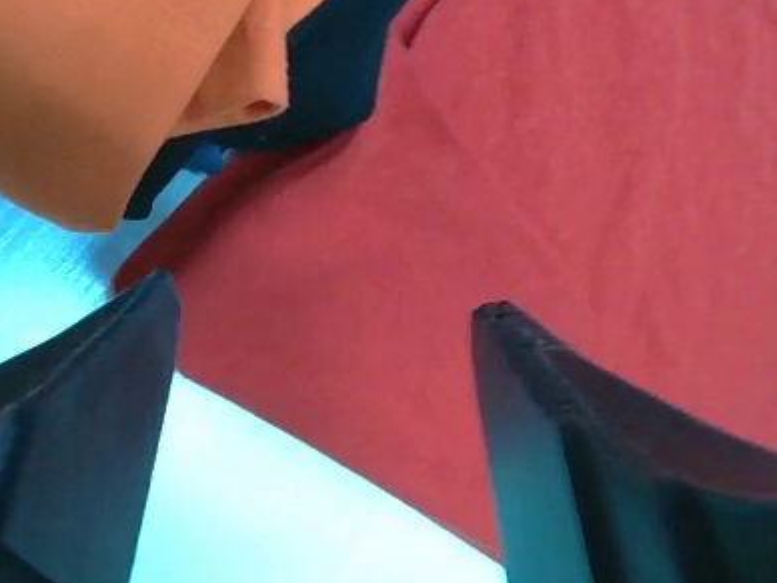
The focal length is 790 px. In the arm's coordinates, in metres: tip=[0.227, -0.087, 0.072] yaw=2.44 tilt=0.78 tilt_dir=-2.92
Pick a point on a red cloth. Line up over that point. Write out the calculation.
Red cloth: at (681, 121)
Spot straight below the gripper: (216, 243)
Gap right in the image ≈ 0.175 m
Gap up in the image ≈ 0.016 m
Image right, in the arm's axes = (cos(yaw), sin(yaw)) = (cos(2.44), sin(2.44)) = (-0.764, 0.645)
Image up, in the arm's axes = (-sin(yaw), cos(yaw)) = (-0.645, -0.764)
Move = gap right × image right + gap up × image up = 0.175 × (-0.764, 0.645) + 0.016 × (-0.645, -0.764) = (-0.144, 0.101) m
Target = tip + move = (0.227, -0.087) + (-0.144, 0.101) = (0.083, 0.014) m
Length of the move = √((-0.144)² + 0.101²) = 0.176 m
Already lined up (within 0.02 m)? 0.176 ≥ 0.02, so no
